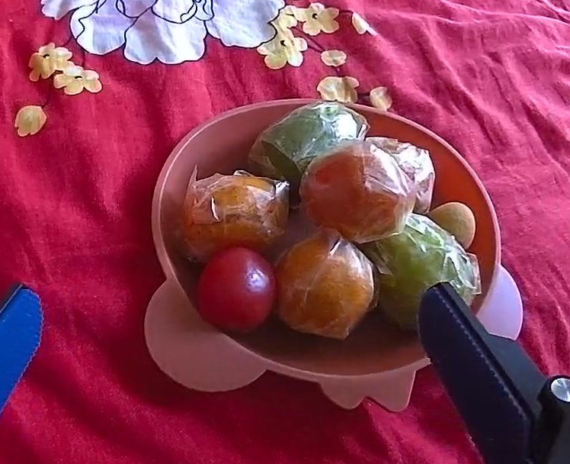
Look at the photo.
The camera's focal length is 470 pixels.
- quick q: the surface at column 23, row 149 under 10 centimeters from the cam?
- Nope
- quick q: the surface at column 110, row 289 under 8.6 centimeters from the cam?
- Nope
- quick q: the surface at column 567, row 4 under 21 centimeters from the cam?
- Nope
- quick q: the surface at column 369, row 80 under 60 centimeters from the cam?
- Yep
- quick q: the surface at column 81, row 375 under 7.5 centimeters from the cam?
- Nope
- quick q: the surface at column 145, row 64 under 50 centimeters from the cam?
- Yep
